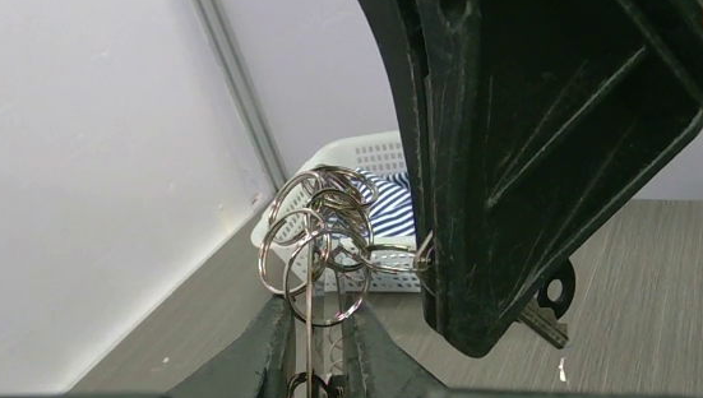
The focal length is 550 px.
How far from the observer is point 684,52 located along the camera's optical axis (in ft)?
0.402

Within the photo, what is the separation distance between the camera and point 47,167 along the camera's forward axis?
0.675 metres

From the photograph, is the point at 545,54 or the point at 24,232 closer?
the point at 545,54

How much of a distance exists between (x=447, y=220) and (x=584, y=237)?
34mm

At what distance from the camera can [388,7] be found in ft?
0.450

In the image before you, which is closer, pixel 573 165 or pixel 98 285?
pixel 573 165

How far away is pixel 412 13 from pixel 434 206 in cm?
4.6

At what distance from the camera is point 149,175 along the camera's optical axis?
0.796 metres

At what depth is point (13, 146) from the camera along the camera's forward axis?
0.642 m

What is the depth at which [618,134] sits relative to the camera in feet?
0.446

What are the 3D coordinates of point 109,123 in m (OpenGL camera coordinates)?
(-0.330, 0.103, -0.741)

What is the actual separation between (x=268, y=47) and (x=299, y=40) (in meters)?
0.062

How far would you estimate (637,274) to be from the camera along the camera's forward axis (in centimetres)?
56.1

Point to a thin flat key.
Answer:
(547, 300)

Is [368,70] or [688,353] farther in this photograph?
[368,70]

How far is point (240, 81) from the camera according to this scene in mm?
909

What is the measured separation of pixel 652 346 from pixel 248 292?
47.6cm

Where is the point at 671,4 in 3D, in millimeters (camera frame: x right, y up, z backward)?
(64, 39, -116)
